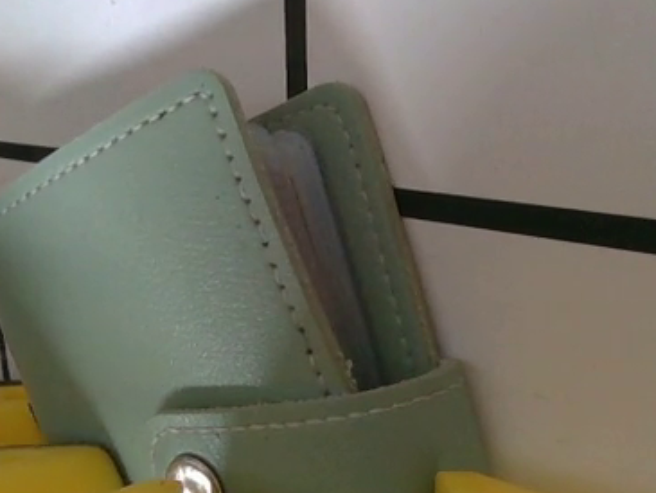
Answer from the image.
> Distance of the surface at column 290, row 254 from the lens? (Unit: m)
It's about 0.089 metres away.
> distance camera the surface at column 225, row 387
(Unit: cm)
The depth is 9.6 centimetres.
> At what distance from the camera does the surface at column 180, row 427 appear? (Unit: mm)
Depth: 97 millimetres.
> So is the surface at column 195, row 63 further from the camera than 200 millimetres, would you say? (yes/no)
No.
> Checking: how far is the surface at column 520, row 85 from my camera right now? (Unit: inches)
3.3 inches from the camera.
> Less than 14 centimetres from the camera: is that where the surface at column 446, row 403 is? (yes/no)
Yes.
